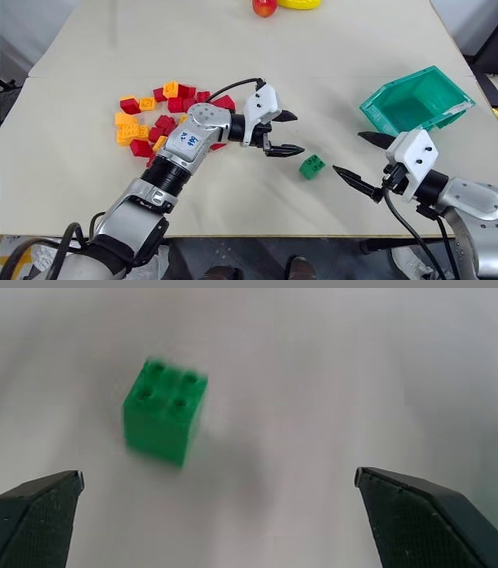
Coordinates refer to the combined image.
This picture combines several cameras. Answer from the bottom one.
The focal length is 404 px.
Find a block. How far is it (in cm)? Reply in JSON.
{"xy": [165, 411], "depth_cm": 17.0}
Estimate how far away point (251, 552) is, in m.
0.18
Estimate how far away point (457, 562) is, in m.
0.07
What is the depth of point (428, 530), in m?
0.07
